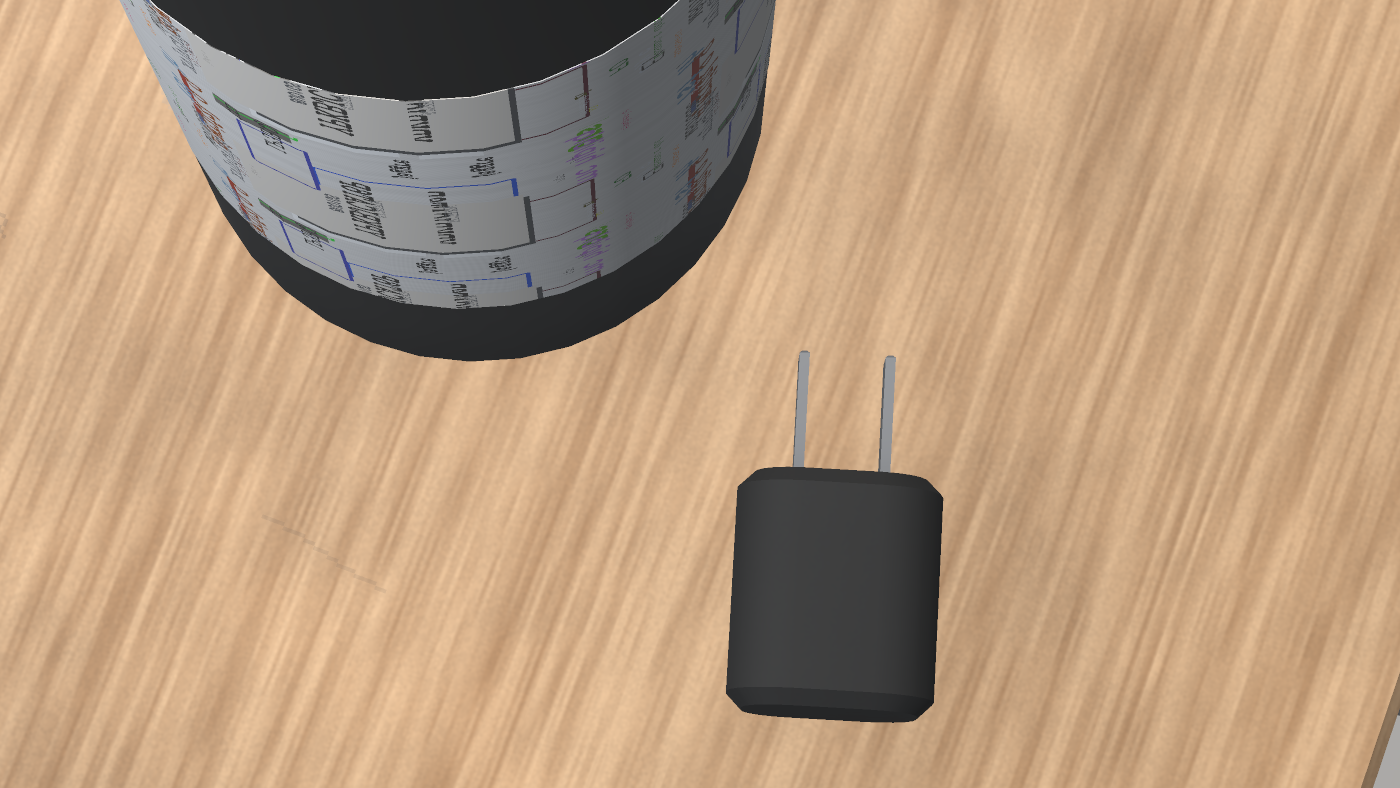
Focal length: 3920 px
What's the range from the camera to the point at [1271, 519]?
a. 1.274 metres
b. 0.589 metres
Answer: b. 0.589 metres
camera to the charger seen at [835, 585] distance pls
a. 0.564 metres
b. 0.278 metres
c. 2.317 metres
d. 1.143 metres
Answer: a. 0.564 metres
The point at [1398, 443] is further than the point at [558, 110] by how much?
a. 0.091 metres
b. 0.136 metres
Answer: b. 0.136 metres
